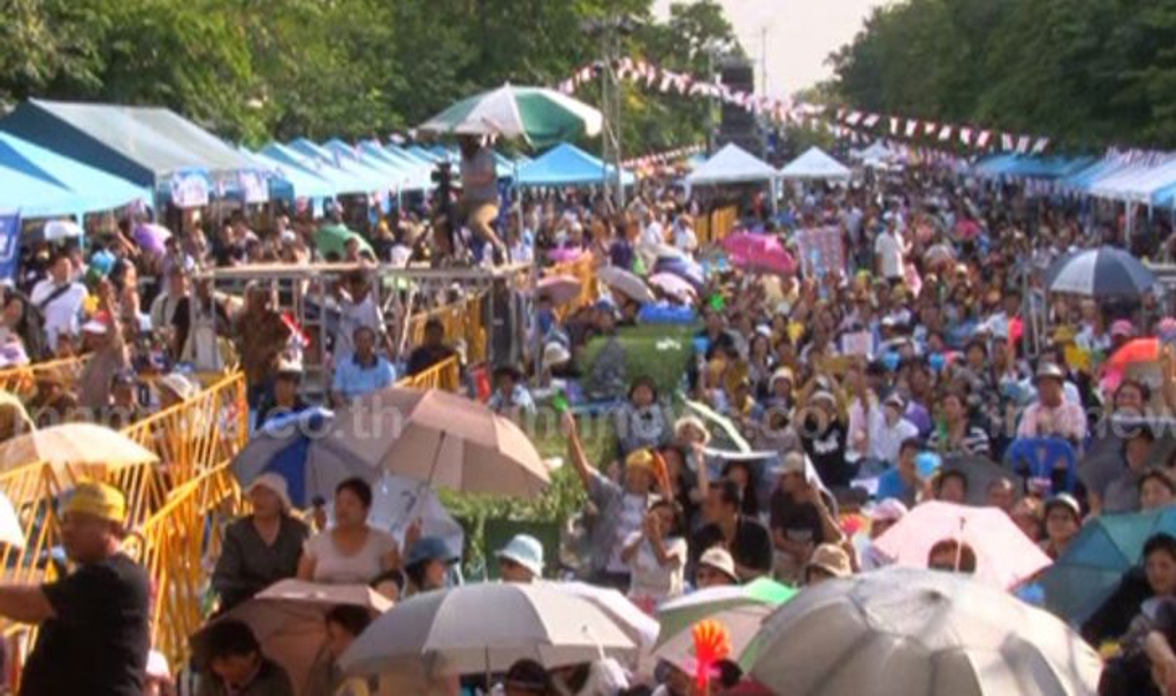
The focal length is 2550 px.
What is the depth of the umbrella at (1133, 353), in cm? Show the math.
Opposite edges: (1106, 361), (1159, 347)
Actual span ≈ 39.3 cm
Span in pixels = √((1159 − 1106)² + (361 − 347)²) = 55 px
Distance from the camera = focal length × actual span / span in pixels = 2550 × 39.3 / 55 = 1822.1 cm
